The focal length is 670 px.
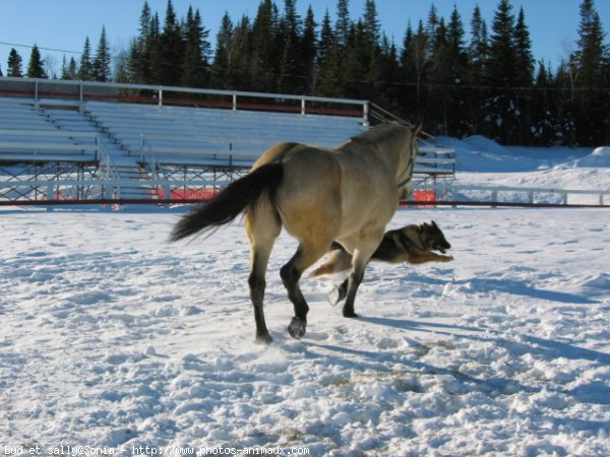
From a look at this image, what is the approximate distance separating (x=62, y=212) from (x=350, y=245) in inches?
433

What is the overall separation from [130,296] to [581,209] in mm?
17402

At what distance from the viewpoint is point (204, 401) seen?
359cm

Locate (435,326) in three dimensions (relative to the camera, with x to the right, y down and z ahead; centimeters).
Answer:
(102, 77, 522)

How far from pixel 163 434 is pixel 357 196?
262 cm

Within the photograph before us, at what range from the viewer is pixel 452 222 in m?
14.5

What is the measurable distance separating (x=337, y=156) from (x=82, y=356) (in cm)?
233

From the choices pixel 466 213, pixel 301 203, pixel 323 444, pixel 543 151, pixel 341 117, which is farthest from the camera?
pixel 543 151

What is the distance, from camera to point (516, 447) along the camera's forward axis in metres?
3.08

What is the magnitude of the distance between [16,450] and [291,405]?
1.35 metres

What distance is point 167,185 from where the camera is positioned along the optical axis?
62.2 ft

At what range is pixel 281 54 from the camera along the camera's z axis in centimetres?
6638

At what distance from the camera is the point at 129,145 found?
25297 mm

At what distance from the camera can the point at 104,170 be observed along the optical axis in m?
22.3

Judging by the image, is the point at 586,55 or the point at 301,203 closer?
the point at 301,203

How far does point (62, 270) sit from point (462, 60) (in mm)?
63046

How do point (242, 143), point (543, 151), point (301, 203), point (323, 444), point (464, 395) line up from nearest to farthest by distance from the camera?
point (323, 444), point (464, 395), point (301, 203), point (242, 143), point (543, 151)

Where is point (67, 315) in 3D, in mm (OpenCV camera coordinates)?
(-1998, 732, 5605)

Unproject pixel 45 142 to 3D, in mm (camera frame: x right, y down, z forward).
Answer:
(-9177, -3035, 23531)

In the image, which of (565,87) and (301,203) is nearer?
(301,203)

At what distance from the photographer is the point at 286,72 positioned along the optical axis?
60.9 meters

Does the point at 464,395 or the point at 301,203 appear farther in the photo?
the point at 301,203

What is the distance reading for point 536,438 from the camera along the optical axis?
317 cm
